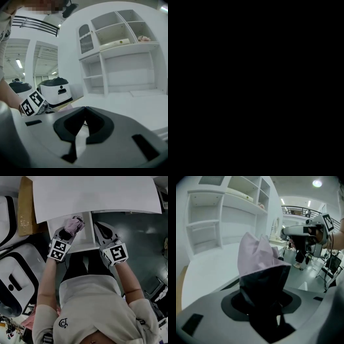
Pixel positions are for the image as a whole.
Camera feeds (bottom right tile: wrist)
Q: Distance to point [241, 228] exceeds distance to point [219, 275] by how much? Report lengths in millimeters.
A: 509 mm
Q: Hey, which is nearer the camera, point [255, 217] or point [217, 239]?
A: point [217, 239]
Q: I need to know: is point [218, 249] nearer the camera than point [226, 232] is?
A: yes
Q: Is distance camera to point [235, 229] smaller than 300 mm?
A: no
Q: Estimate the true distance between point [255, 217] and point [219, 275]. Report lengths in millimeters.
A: 1041 mm
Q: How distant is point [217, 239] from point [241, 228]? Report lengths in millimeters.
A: 421 mm
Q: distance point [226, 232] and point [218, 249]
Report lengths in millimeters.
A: 306 mm
